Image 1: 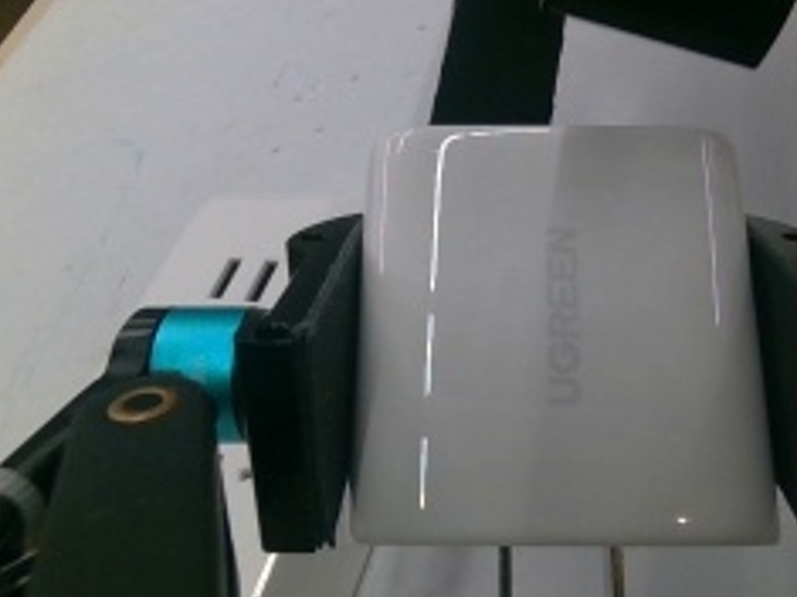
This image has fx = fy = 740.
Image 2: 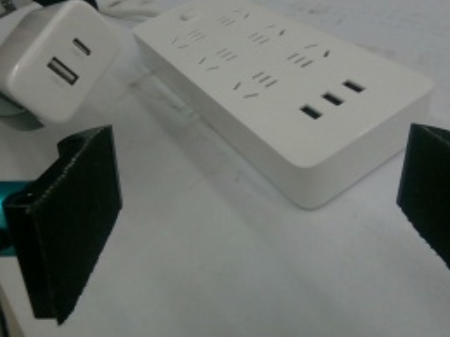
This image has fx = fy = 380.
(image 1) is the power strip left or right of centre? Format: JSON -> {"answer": "left"}
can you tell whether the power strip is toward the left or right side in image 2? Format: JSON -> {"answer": "right"}
